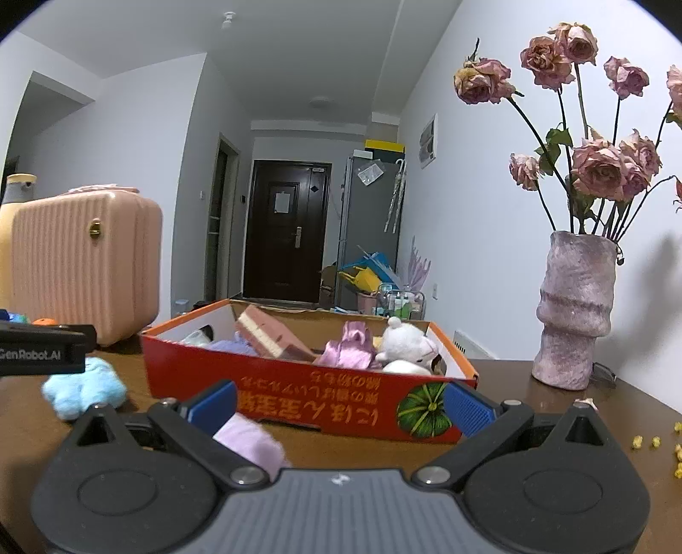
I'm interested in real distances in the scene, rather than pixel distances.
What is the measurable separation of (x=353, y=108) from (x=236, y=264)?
263.7 cm

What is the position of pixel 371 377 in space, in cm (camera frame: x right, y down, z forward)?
(2.5, 5.7, 25.8)

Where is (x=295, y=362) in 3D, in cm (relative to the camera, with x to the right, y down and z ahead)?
(-3.8, 4.6, 26.1)

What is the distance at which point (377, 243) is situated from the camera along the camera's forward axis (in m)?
2.933

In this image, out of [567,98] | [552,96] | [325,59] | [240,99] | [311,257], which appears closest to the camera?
[567,98]

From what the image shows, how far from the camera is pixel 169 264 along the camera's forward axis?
243.3cm

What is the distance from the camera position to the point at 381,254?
2.664 meters

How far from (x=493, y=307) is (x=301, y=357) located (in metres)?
0.950

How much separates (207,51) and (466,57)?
232.3 cm

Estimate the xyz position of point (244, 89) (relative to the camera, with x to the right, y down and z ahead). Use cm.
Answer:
(-113.7, -256.3, 294.6)

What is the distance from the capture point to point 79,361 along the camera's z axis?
112 mm

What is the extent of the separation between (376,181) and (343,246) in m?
0.698

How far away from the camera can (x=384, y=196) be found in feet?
9.325

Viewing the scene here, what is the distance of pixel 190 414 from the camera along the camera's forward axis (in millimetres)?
89

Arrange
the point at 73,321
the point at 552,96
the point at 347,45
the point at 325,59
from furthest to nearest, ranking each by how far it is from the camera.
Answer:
the point at 325,59 → the point at 347,45 → the point at 552,96 → the point at 73,321

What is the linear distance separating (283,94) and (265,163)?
4.458ft

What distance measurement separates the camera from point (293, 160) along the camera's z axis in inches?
172.01

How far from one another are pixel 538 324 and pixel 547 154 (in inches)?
24.34

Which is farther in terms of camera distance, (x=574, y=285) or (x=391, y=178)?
(x=391, y=178)

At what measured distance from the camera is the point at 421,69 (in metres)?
2.129

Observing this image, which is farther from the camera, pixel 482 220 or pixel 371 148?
pixel 371 148

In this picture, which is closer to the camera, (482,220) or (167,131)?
(482,220)

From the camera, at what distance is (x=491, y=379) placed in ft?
1.424
